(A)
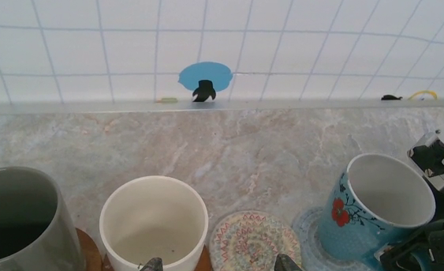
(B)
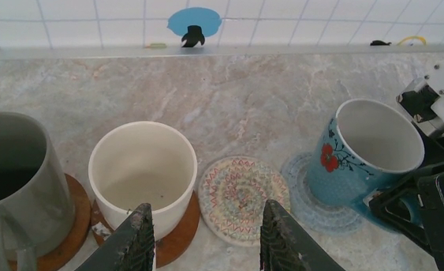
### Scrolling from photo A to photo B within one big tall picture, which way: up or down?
down

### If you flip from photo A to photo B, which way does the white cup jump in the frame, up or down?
up

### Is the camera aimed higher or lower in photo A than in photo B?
higher

